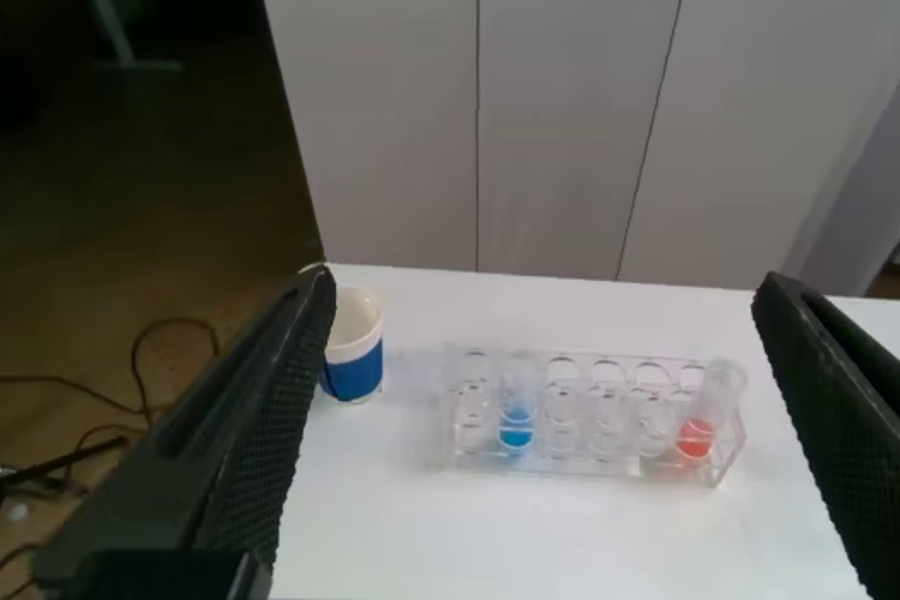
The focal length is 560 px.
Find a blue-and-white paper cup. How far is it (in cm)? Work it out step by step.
Location: (352, 374)
Endpoints: (346, 399), (368, 292)
Span in the image = √((368 - 346)² + (399 - 292)²) = 109 px
Physical span ≈ 9.9 cm
Depth = focal length × physical span / span in the image = 560 × 9.9 / 109 = 50.9 cm
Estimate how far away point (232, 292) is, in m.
1.75
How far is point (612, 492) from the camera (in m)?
0.46
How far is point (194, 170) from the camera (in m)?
2.23
